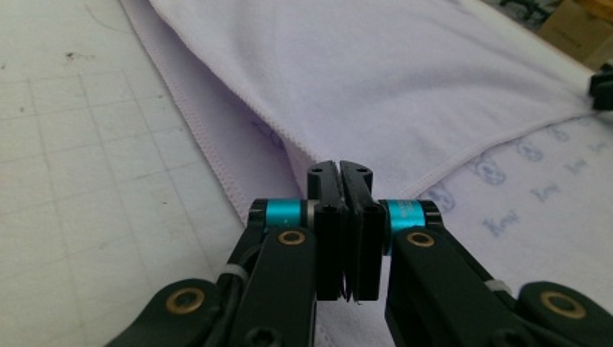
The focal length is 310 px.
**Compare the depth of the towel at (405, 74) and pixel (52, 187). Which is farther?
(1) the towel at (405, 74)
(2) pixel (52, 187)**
(1) the towel at (405, 74)

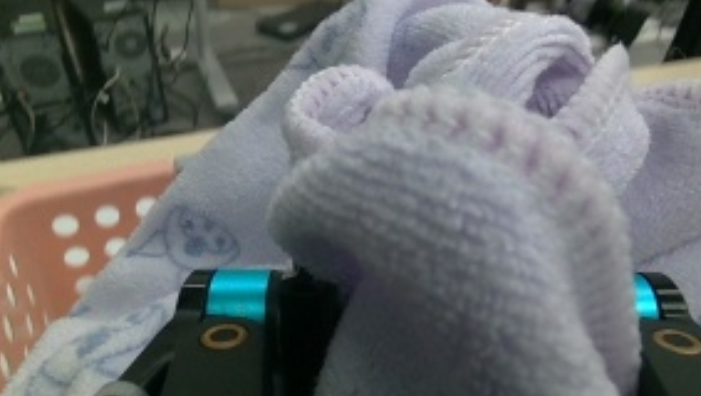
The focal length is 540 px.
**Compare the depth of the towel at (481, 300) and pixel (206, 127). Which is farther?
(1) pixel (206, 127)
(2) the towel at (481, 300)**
(1) pixel (206, 127)

